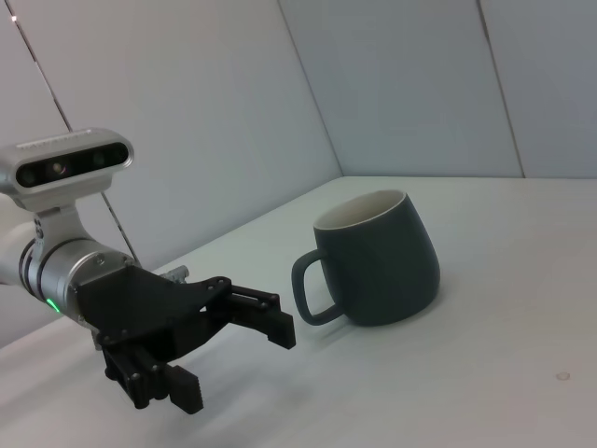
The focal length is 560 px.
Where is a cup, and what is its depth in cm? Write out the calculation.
Location: (376, 252)
Opposite edges: (293, 290), (429, 240)
Apparent size = sqrt((429 - 293)^2 + (290 - 240)^2) = 145 px
Actual size ≈ 12.0 cm
Distance = focal length * actual size / apparent size = 560 * 12.0 / 145 = 46.3 cm
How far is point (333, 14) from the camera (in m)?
0.81
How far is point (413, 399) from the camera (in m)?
0.36
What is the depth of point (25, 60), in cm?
76.4
